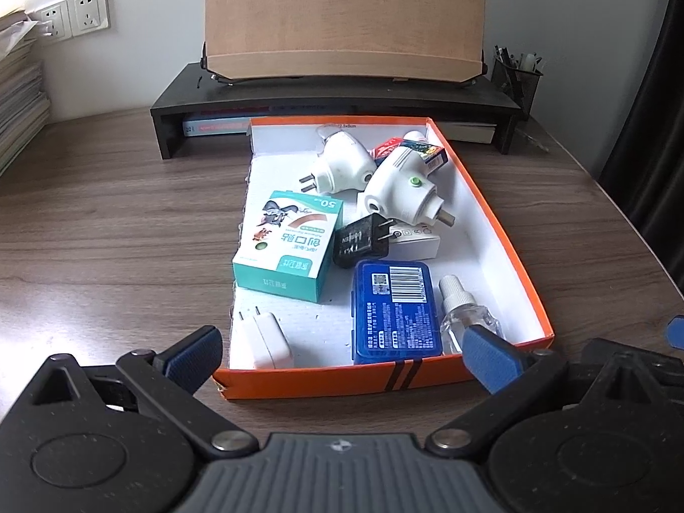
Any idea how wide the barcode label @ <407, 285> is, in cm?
2.6
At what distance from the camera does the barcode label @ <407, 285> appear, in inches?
10.6
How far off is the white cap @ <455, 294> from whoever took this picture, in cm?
27.7
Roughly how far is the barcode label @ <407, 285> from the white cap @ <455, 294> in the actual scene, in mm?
40
